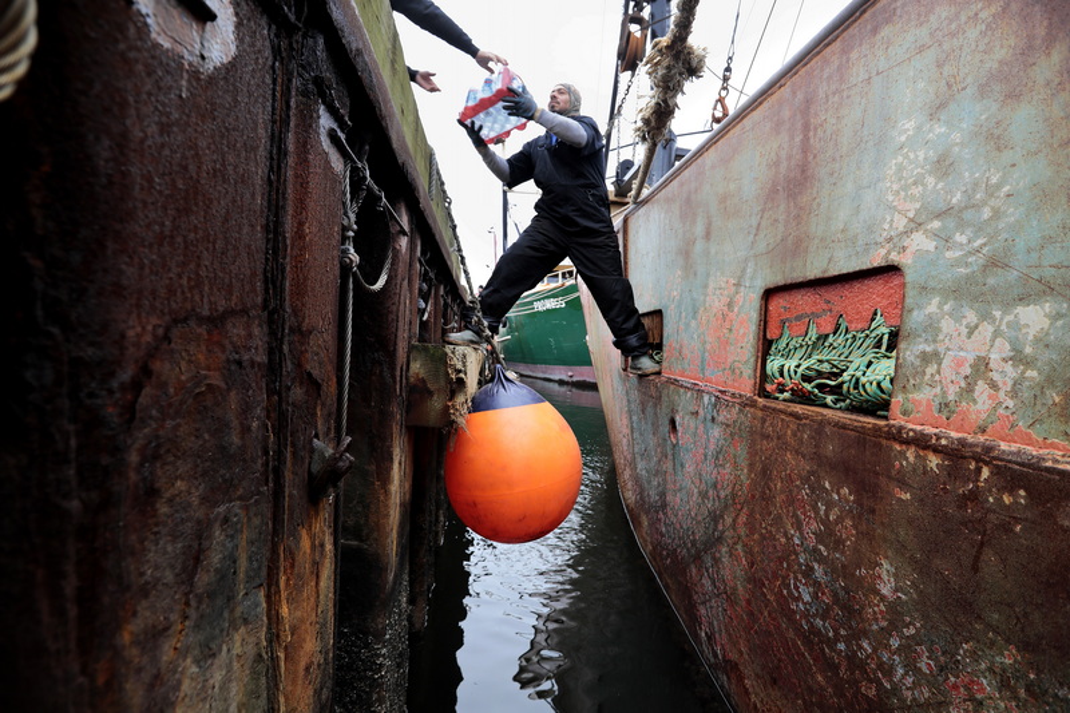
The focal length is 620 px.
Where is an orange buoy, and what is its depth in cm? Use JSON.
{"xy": [512, 464], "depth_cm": 269.9}
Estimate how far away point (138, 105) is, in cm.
133.9
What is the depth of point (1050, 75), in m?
1.772
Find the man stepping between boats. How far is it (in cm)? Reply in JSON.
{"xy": [559, 224], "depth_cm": 383.1}
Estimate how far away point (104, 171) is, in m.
1.297
